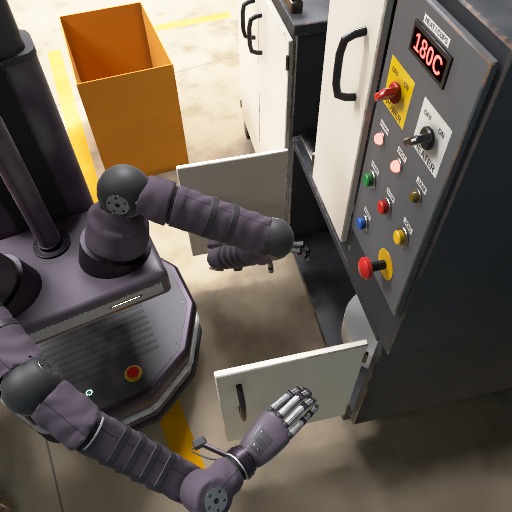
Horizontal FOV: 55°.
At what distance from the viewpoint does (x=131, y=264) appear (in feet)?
3.678

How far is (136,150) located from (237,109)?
66.9 cm

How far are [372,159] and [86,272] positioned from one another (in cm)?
69.4

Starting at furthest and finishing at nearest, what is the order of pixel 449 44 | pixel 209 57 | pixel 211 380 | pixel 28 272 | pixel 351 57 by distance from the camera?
pixel 209 57 → pixel 211 380 → pixel 28 272 → pixel 351 57 → pixel 449 44

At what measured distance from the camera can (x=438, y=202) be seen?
66.9cm

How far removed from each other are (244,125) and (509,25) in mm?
1882

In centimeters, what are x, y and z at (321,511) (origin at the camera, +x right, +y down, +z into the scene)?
(17.8, 69.6, 133.0)

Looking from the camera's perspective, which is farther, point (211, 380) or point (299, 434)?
point (211, 380)

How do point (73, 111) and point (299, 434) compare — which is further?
point (73, 111)

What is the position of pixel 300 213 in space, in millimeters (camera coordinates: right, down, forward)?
(154, -147, 1694)

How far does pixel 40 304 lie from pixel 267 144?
0.991m

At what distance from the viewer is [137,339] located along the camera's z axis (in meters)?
1.380

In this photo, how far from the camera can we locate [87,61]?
2266mm

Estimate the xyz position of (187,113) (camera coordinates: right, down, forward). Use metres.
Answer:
(-0.347, -0.722, 2.476)

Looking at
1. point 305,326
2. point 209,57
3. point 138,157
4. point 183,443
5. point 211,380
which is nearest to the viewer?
point 183,443

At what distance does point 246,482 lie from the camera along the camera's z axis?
1.379m

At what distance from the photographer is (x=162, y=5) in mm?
3227

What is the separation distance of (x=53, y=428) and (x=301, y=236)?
1151mm

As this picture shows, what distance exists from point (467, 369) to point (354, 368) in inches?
12.88

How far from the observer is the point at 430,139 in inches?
24.98

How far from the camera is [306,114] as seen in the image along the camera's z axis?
1.408m

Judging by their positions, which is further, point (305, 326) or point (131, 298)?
point (305, 326)

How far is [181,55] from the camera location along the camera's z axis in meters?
2.828
